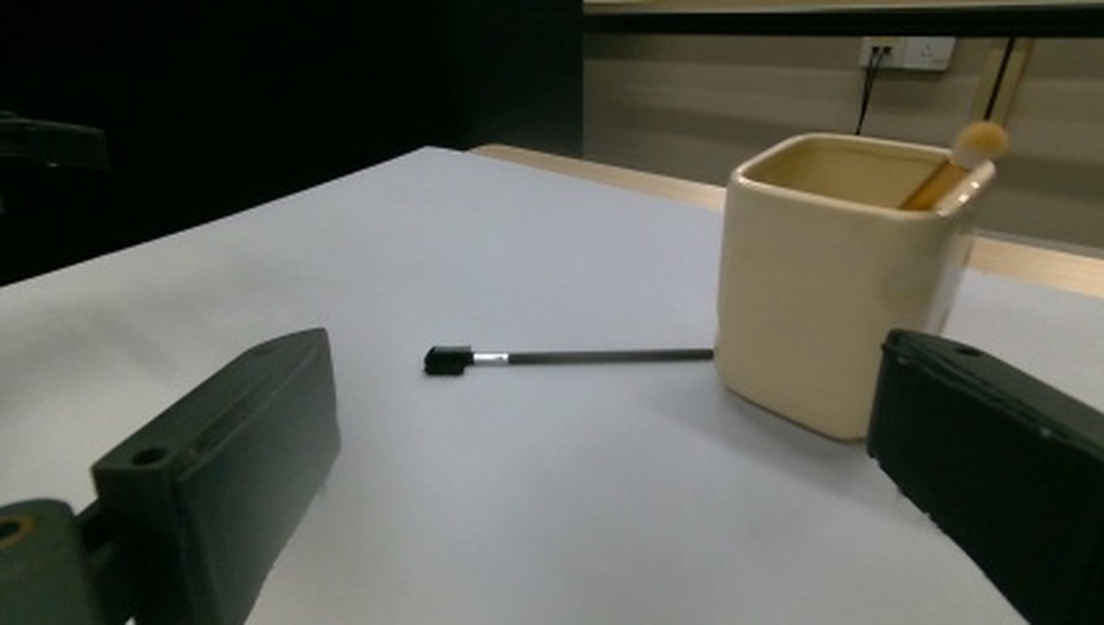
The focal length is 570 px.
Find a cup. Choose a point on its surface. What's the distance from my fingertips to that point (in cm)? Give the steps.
Where the fingertips would meet: pixel (596, 344), depth ≈ 11.2 cm
Cup: pixel (842, 266), depth ≈ 20.5 cm
Ahead = object depth − fingertip depth = 20.5 − 11.2 = 9.3 cm
Right of the fingertips ≈ 9.7 cm
Down from the fingertips ≈ -2.3 cm
Distance = √(ahead² + right² + down²) = √(9.3² + 9.7² + (-2.3)²) = 13.6 cm
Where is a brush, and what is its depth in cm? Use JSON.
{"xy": [982, 136], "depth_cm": 16.5}
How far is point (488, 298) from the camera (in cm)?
38.4
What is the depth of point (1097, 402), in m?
0.26
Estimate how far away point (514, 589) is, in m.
0.20
